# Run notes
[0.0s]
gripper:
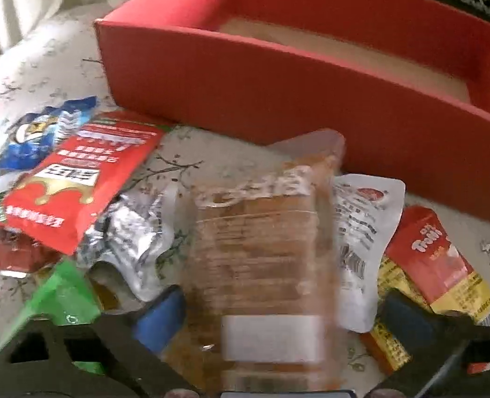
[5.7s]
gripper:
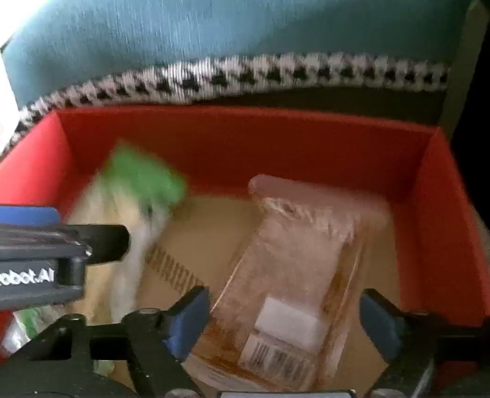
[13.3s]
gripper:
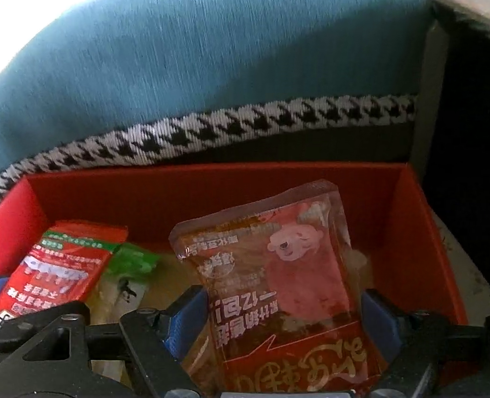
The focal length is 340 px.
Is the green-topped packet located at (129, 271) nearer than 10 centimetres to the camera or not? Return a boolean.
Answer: False
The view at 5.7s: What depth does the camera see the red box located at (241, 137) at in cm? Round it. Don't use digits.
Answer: Twenty-two centimetres
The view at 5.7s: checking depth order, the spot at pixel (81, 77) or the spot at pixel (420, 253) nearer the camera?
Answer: The spot at pixel (420, 253)
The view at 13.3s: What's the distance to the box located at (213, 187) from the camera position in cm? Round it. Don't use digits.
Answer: Twenty-one centimetres
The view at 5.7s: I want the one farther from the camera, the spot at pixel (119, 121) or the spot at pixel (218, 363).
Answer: The spot at pixel (119, 121)
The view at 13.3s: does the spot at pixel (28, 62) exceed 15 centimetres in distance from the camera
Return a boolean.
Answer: True
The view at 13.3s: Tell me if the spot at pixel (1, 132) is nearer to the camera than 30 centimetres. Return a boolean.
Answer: True
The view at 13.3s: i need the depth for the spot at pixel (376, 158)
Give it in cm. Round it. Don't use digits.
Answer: Twenty-six centimetres
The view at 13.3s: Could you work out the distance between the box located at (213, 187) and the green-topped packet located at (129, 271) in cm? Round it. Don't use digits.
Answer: Eight centimetres
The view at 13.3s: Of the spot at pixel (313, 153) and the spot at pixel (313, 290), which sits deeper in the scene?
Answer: The spot at pixel (313, 153)
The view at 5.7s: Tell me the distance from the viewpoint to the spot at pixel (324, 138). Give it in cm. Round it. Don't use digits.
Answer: Twenty-one centimetres
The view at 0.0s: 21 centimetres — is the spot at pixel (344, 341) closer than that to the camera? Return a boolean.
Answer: True
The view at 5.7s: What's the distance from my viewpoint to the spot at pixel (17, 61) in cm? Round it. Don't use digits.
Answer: Twenty-one centimetres
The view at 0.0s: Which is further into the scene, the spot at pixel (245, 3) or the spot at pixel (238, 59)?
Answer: The spot at pixel (245, 3)
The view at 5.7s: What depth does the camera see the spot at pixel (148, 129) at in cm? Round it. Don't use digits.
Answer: Twenty-three centimetres
